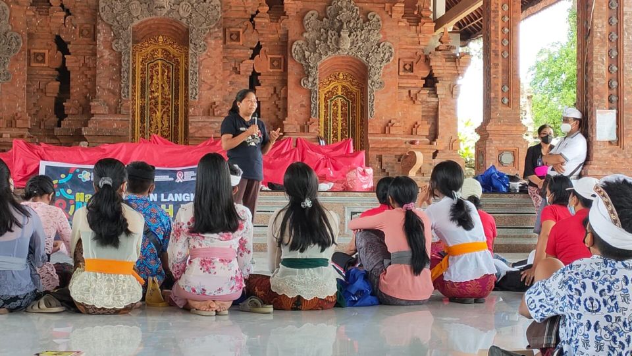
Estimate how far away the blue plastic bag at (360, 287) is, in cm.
453.1
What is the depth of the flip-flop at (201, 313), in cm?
400.4
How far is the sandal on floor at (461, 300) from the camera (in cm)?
470.7
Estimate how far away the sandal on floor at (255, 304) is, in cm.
419.5
